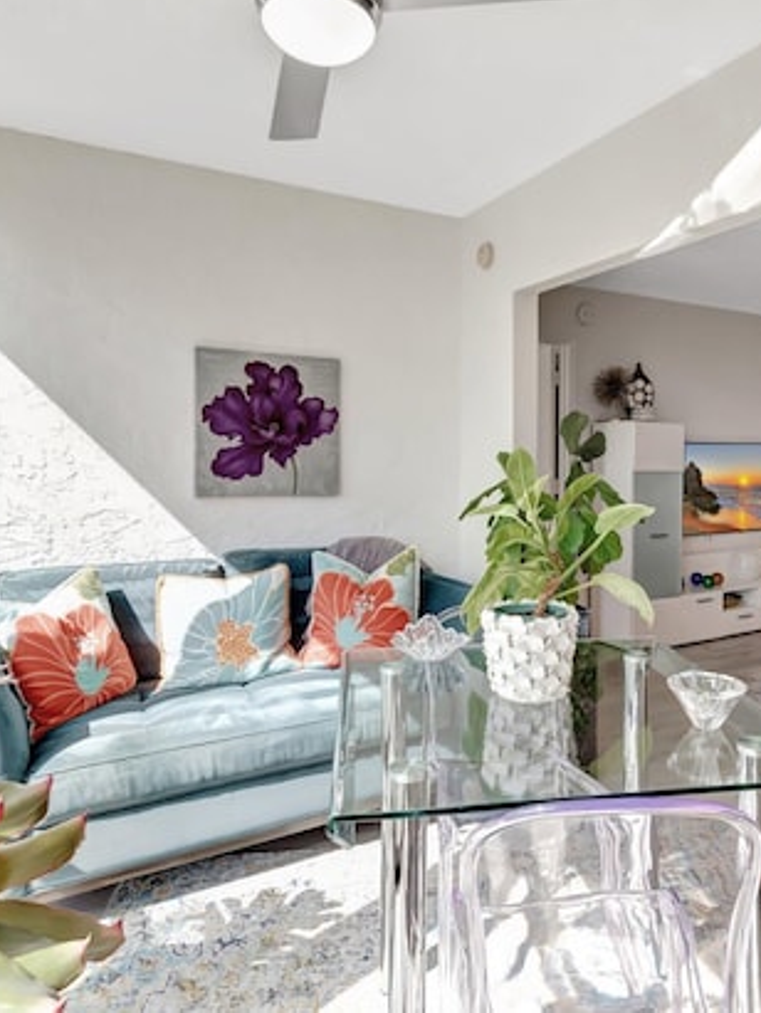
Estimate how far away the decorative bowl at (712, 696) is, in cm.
147.5
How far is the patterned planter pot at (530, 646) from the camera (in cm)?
165.3
